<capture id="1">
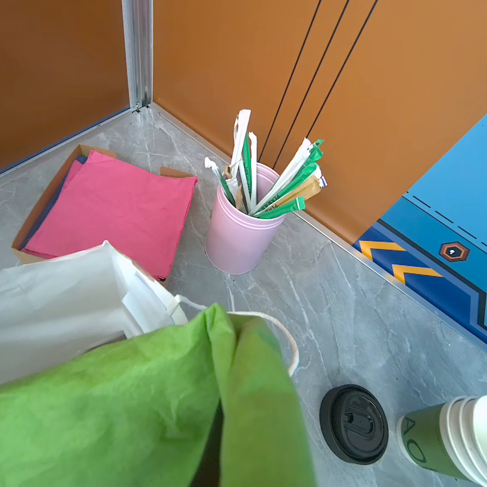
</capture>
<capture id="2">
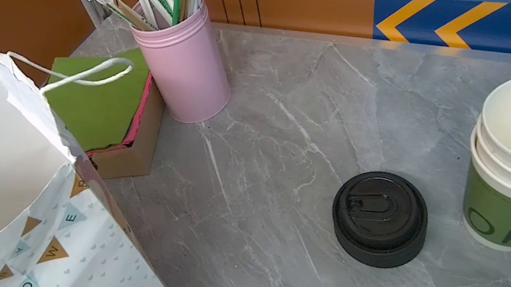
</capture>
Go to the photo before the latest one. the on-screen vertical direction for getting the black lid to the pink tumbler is up
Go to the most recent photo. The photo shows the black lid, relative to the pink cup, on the right.
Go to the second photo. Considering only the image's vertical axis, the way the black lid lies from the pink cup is down.
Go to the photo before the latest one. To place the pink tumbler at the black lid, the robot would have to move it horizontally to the right in the image.
